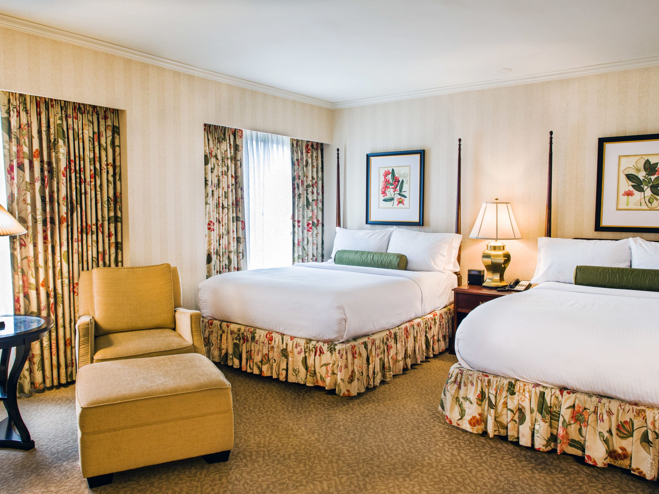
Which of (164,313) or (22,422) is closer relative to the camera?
(22,422)

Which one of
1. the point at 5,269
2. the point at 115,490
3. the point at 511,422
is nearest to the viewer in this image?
the point at 115,490

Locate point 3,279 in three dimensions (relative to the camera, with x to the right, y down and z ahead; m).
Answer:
(-2.31, 0.23, 3.38)

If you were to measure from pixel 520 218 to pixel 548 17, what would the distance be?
2.01 meters

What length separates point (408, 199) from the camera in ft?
17.7

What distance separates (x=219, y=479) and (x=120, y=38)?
3111 mm

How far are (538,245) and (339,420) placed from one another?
8.11ft

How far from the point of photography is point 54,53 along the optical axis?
134 inches

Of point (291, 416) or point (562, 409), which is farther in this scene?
point (291, 416)

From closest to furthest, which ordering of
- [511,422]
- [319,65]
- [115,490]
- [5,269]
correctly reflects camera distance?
[115,490] → [511,422] → [5,269] → [319,65]

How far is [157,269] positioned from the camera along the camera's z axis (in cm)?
354

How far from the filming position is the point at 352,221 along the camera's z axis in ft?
19.3

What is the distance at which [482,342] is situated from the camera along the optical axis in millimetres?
2754

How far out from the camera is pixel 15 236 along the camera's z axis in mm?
3353

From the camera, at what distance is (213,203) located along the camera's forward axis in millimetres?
4674

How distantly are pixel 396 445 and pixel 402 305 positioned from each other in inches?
50.6

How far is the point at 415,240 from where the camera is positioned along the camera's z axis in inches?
190

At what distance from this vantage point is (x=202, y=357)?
2.85 m

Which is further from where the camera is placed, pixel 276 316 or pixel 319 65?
pixel 319 65

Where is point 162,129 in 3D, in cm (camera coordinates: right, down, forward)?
(-143, -101, 411)

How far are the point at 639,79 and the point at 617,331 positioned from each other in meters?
2.76

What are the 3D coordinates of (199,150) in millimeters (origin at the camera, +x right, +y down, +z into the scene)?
(-1202, -896, 4435)

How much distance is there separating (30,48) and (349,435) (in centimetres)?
332
